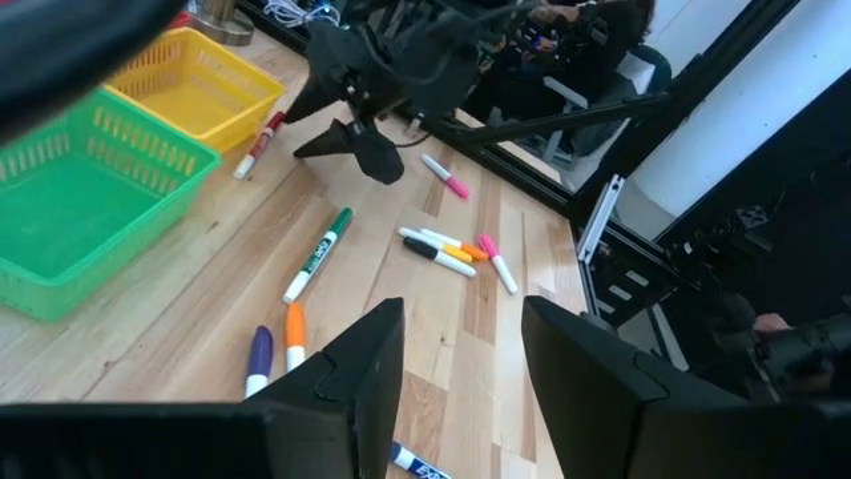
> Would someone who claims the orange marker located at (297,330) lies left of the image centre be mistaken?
No
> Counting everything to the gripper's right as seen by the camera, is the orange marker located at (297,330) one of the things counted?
No
